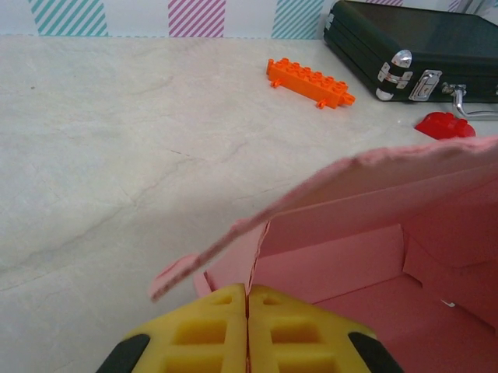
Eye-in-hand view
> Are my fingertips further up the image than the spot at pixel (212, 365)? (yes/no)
Yes
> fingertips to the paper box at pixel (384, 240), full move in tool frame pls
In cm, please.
Right 9.1cm, down 4.6cm, forward 9.5cm
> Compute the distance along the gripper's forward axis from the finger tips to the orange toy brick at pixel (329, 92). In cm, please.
About 30.7cm
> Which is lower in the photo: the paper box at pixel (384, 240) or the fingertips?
The fingertips
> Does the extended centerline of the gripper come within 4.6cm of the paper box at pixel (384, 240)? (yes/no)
No
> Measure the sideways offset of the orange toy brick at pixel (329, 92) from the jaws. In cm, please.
Right 10.1cm
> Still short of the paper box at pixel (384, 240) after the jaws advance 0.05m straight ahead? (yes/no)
Yes
